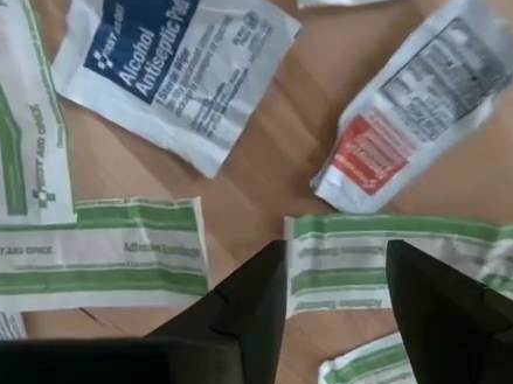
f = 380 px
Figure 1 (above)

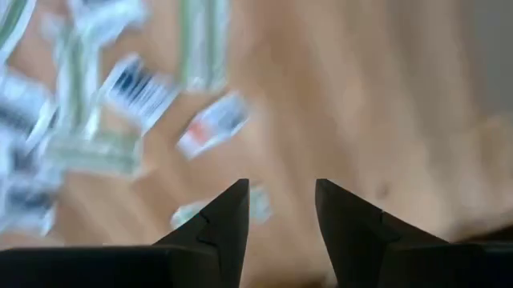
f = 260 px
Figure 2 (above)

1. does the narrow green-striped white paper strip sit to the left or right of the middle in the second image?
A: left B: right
A: left
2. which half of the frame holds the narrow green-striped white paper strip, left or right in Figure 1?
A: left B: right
B: right
